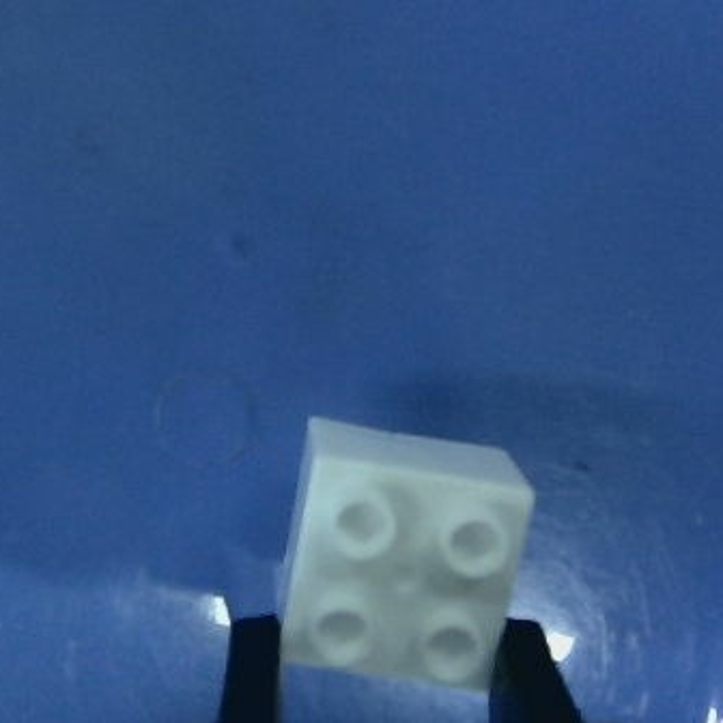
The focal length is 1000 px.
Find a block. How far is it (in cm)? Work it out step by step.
Location: (409, 526)
Endpoints: (385, 675), (425, 437)
Apparent span = sqrt((425 - 385)^2 + (675 - 437)^2) = 241 px
Actual span ≈ 3.6 cm
Distance from the camera = focal length * actual span / apparent span = 1000 * 3.6 / 241 = 14.9 cm
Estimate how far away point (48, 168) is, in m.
0.160
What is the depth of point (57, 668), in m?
0.169
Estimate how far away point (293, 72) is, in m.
0.163
